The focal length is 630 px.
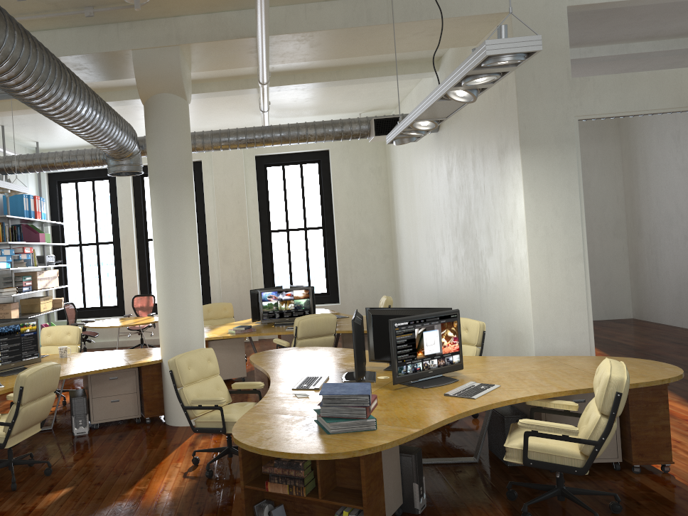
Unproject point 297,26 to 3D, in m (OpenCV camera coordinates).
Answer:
(-0.48, -2.42, 6.62)

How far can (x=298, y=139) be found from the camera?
945 centimetres

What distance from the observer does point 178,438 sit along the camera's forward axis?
6367 millimetres

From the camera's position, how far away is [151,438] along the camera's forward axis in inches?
250

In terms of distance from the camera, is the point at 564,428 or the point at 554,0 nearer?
the point at 564,428

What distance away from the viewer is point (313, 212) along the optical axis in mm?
21608

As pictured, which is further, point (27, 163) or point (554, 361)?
point (27, 163)

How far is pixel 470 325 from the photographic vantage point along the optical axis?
7.08 m

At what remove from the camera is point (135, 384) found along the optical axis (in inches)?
273

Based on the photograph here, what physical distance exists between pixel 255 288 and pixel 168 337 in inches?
262

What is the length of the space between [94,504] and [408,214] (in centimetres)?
852

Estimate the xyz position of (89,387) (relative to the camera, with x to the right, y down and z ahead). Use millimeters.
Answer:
(-2819, 1455, 6667)

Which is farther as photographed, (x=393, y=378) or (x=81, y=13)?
(x=81, y=13)

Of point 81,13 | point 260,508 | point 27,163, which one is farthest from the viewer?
point 27,163

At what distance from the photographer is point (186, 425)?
22.3ft

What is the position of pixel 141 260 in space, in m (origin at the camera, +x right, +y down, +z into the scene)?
(-4.40, 0.06, 13.34)

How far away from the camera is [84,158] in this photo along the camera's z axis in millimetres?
9664

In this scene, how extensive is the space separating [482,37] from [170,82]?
3.58 metres

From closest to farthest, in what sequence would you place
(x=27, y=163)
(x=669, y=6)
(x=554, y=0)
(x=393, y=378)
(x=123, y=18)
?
(x=393, y=378), (x=123, y=18), (x=554, y=0), (x=669, y=6), (x=27, y=163)

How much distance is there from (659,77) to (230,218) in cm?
822

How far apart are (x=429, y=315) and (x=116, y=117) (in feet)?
14.6

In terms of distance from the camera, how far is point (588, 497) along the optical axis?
193 inches

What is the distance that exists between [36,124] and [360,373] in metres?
8.28
